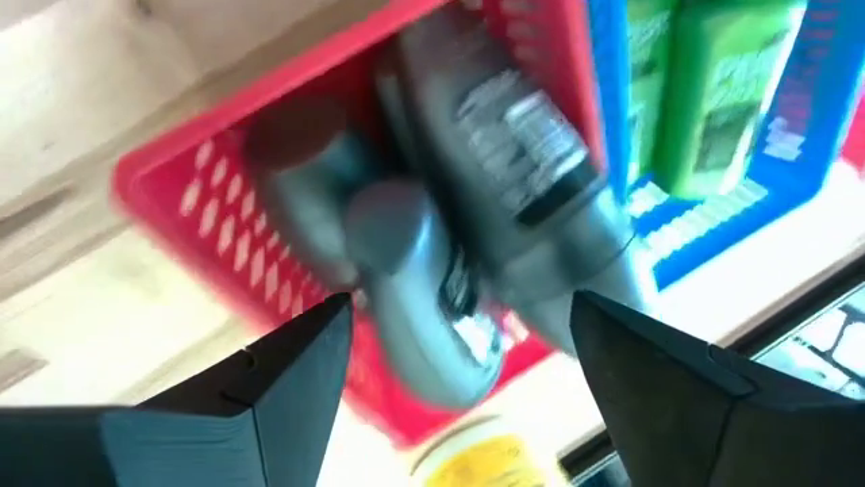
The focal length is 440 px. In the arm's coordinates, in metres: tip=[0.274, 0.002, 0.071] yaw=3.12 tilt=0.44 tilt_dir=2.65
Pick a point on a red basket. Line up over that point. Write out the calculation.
Red basket: pixel (184, 191)
Spot straight below the gripper: (452, 288)
Error right in the picture ≈ -0.060 m
Error up in the picture ≈ 0.027 m
Picture right, in the arm's axes = (cos(yaw), sin(yaw)) = (cos(3.12), sin(3.12)) = (-1.000, 0.022)
Picture up, in the arm's axes = (-sin(yaw), cos(yaw)) = (-0.022, -1.000)
Move = error right * picture right + error up * picture up = -0.060 * (-1.000, 0.022) + 0.027 * (-0.022, -1.000) = (0.059, -0.028) m
Goal = tip + move = (0.274, 0.002) + (0.059, -0.028) = (0.333, -0.026) m
Distance to move = sqrt(0.059^2 + (-0.028)^2) = 0.065 m
Lined up to begin with (within 0.02 m)? 0.065 >= 0.02, so no
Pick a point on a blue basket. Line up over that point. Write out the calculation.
Blue basket: pixel (689, 230)
Spot straight below the gripper: (452, 288)
Error right in the picture ≈ 0.140 m
Error up in the picture ≈ -0.030 m (as if seen from straight overhead; perspective puts the point's pixel above the landing spot)
Picture right, in the arm's axes = (cos(yaw), sin(yaw)) = (cos(3.12), sin(3.12)) = (-1.000, 0.022)
Picture up, in the arm's axes = (-sin(yaw), cos(yaw)) = (-0.022, -1.000)
Move = error right * picture right + error up * picture up = 0.140 * (-1.000, 0.022) + (-0.030) * (-0.022, -1.000) = (-0.139, 0.033) m
Goal = tip + move = (0.274, 0.002) + (-0.139, 0.033) = (0.135, 0.035) m
Distance to move = sqrt((-0.139)^2 + 0.033^2) = 0.143 m
Lined up to begin with (within 0.02 m)? 0.143 >= 0.02, so no
